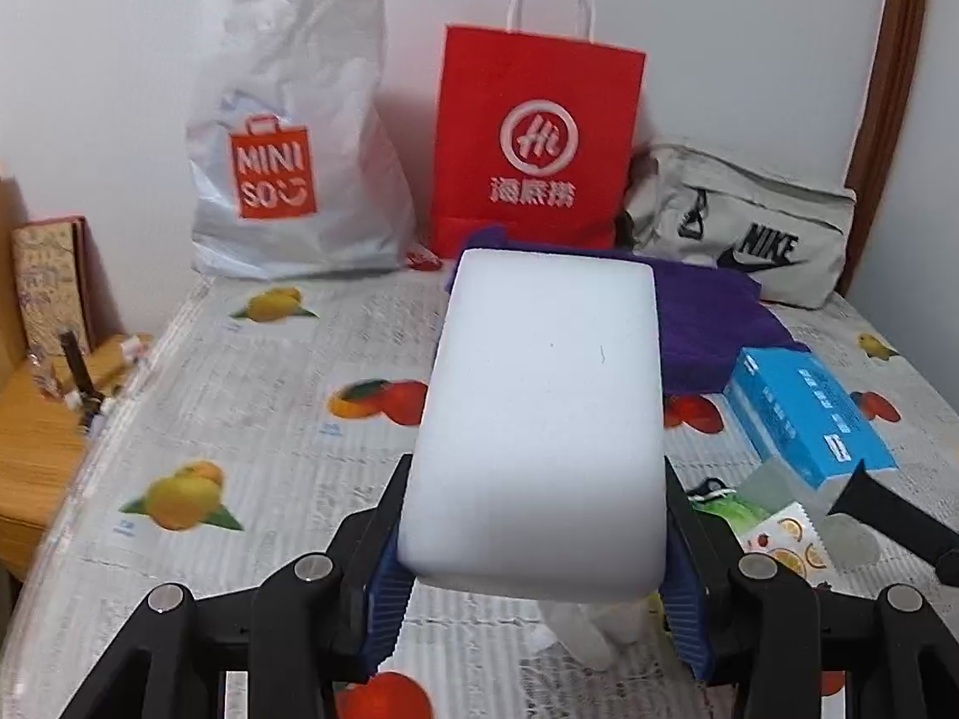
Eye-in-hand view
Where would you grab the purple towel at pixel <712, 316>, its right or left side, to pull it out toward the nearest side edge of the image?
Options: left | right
right
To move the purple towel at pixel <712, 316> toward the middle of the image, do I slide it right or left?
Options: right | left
left
